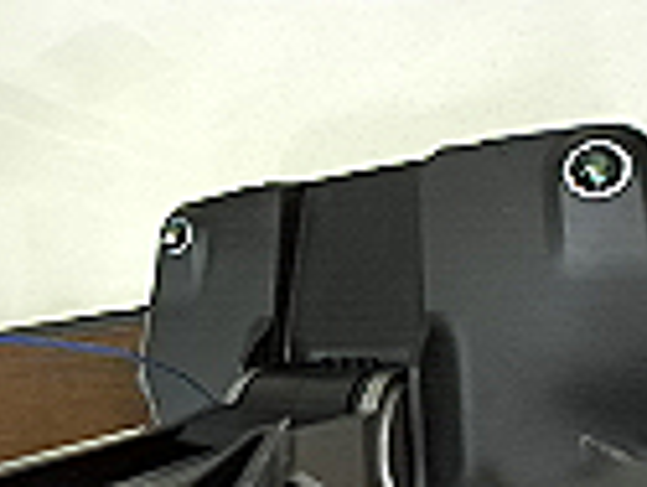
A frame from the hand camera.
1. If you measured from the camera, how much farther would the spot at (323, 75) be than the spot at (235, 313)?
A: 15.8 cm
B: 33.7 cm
B: 33.7 cm
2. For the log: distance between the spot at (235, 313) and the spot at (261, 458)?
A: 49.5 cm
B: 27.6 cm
A: 49.5 cm
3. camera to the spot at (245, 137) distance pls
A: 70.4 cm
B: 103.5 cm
B: 103.5 cm
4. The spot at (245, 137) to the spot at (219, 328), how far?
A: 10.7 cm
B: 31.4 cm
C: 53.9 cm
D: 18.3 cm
C: 53.9 cm
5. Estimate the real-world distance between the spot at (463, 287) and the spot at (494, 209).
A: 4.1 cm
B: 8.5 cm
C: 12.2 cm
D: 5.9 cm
B: 8.5 cm
